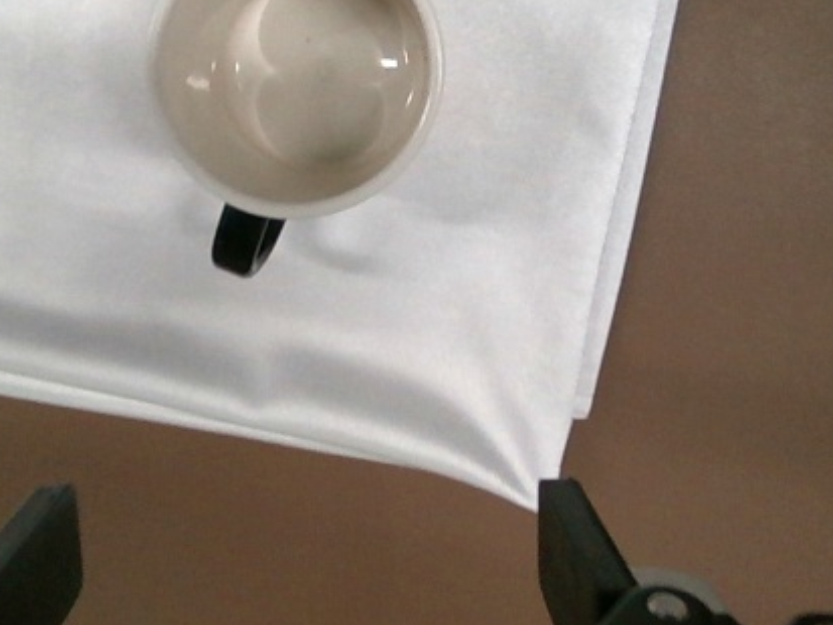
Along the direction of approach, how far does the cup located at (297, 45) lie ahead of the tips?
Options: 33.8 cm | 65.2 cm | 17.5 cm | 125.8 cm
17.5 cm
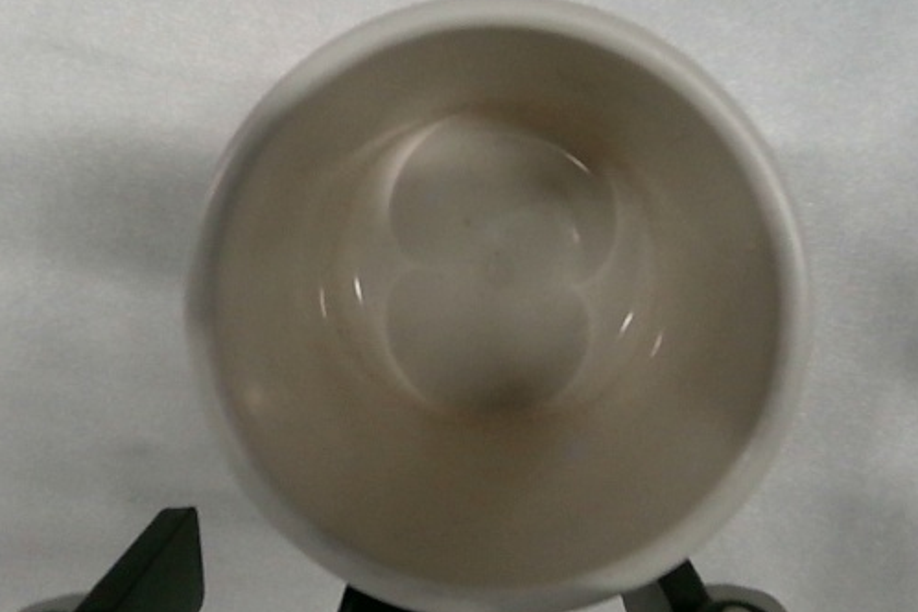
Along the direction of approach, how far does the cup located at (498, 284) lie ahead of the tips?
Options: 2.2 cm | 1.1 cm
2.2 cm
